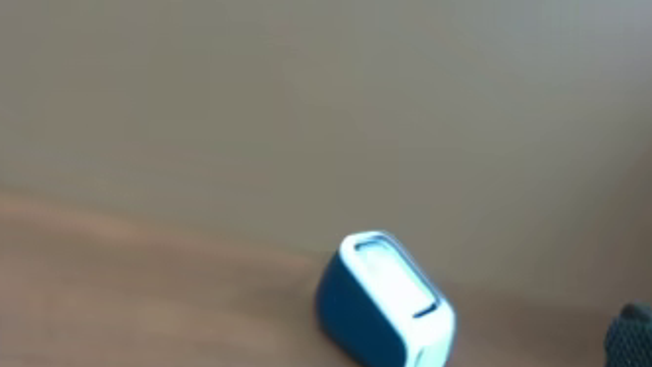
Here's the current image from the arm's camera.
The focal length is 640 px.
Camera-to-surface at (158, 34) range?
0.585 metres.
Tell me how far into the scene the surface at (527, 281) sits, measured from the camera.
0.876 metres.
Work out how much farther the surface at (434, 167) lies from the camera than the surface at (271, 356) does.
0.220 metres.
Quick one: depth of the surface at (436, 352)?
0.567 metres.
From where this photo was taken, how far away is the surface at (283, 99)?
0.655 metres.
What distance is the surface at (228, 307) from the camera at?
0.571 metres.
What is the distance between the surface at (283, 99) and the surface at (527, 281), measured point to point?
0.434 metres.
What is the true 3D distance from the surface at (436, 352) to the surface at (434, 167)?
0.246 metres.
